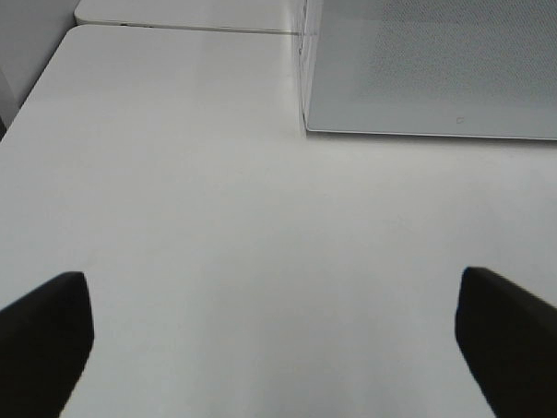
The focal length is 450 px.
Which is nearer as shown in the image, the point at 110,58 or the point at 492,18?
the point at 492,18

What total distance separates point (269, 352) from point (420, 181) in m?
0.228

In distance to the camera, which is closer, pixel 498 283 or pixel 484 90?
pixel 498 283

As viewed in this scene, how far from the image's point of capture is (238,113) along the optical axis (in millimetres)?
527

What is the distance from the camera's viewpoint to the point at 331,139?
49.5cm

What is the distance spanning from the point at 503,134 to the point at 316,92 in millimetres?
207

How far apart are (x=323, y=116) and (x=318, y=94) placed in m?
0.027

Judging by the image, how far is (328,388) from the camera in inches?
13.17

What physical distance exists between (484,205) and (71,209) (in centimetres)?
39.1

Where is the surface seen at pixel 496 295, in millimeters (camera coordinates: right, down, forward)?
(49, 20, 105)

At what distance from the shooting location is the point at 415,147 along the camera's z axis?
49.0 cm

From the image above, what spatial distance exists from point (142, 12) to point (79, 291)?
0.658 meters

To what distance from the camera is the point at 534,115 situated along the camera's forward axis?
0.465 meters

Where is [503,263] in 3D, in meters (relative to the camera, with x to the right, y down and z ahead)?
(0.194, 0.047, 0.399)

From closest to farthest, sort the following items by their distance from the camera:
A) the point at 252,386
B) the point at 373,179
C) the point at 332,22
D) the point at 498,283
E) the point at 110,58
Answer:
1. the point at 498,283
2. the point at 252,386
3. the point at 332,22
4. the point at 373,179
5. the point at 110,58

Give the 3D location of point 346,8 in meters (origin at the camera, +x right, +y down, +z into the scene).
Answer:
(0.057, -0.168, 0.377)

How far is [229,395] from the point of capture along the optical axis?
32.8 centimetres

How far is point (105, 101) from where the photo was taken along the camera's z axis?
53.6cm

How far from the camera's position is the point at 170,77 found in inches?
22.43

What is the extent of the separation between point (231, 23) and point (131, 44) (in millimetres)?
146

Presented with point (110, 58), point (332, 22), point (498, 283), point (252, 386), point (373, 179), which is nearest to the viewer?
point (498, 283)

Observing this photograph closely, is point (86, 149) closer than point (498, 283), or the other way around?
point (498, 283)

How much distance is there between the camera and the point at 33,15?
0.560 meters
